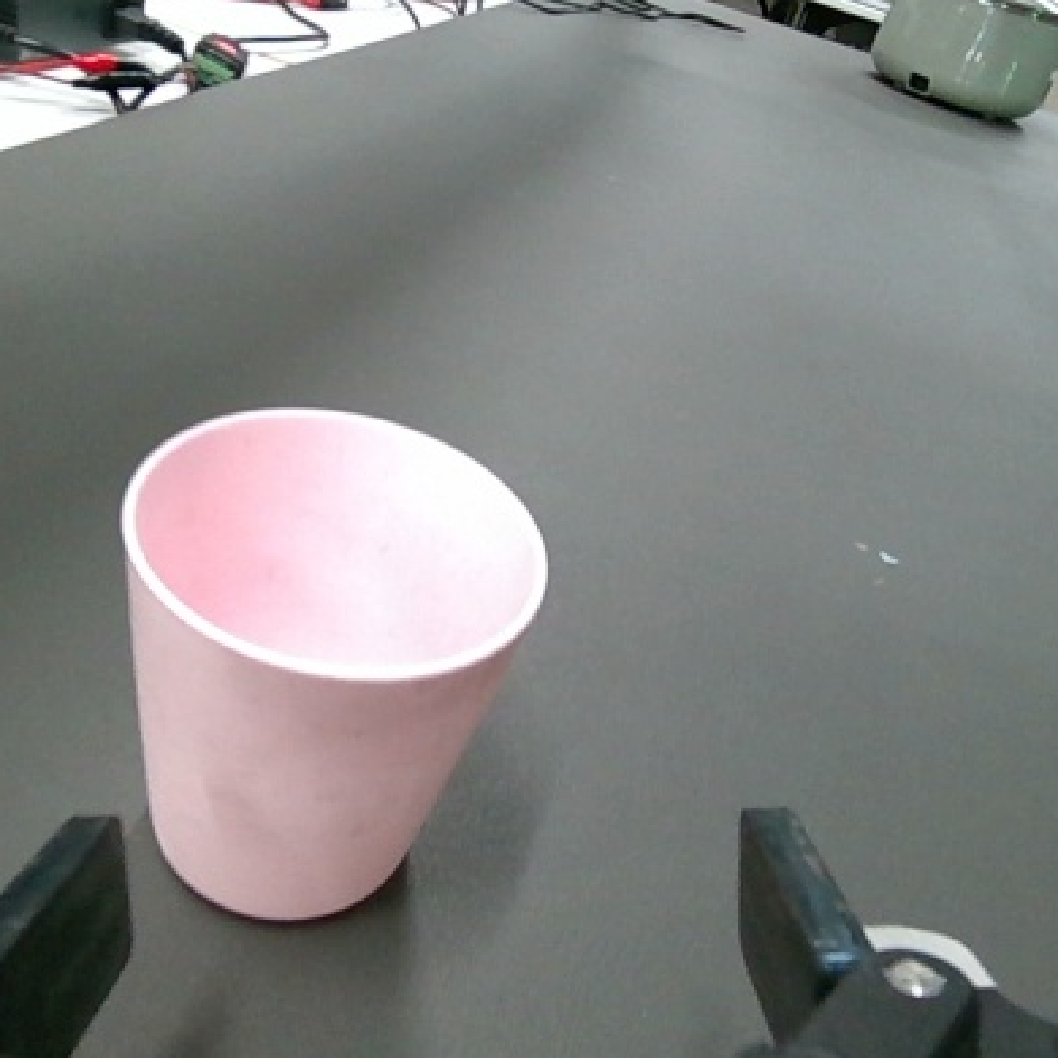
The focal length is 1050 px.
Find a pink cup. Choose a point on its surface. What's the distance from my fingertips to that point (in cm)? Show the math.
Where the fingertips would meet: at (439, 883), depth ≈ 16.4 cm
Pink cup: at (337, 576), depth ≈ 23.0 cm
Forward = object depth − fingertip depth = 23.0 − 16.4 = 6.6 cm
Right of the fingertips ≈ -2.6 cm
Down from the fingertips ≈ -4.3 cm
Total distance = √(forward² + right² + down²) = √(6.6² + (-2.6)² + (-4.3)²) = 8.3 cm
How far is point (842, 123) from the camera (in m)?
1.119
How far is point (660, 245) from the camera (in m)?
0.629
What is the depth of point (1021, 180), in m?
1.108
